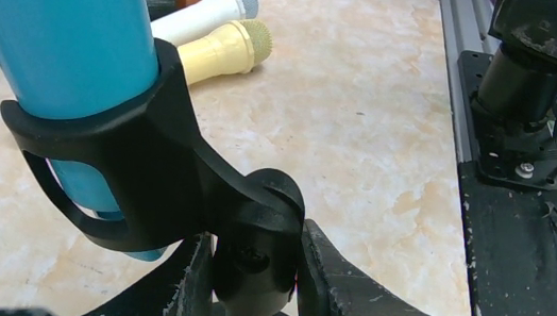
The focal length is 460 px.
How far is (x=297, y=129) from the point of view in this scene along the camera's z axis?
0.40m

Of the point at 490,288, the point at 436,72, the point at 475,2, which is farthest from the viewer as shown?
the point at 475,2

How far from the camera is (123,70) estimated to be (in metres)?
0.09

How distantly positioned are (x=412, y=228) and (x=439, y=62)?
0.24 metres

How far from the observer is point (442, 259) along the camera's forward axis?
319mm

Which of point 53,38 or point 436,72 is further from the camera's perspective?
point 436,72

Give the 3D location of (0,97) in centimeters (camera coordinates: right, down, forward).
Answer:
(-23.9, -5.2, 38.3)

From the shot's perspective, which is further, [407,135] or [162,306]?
[407,135]

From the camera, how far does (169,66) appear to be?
104mm

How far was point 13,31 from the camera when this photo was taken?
83 millimetres

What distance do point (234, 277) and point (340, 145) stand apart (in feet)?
0.91

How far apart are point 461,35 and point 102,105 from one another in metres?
0.54

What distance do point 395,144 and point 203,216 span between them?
30.5cm

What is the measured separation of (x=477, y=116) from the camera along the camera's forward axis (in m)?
0.42

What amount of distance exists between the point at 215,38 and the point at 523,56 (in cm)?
25.8

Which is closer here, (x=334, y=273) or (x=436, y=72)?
(x=334, y=273)

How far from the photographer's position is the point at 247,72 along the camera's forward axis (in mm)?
442

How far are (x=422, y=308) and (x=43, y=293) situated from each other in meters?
0.23

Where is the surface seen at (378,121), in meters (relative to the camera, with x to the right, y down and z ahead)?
(0.090, -0.032, 0.421)

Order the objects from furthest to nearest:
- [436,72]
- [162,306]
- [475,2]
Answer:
[475,2] → [436,72] → [162,306]

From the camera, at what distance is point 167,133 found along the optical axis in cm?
10.3

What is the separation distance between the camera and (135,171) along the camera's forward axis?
0.10m

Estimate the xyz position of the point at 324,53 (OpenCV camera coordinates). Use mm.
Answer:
(48, -110, 496)
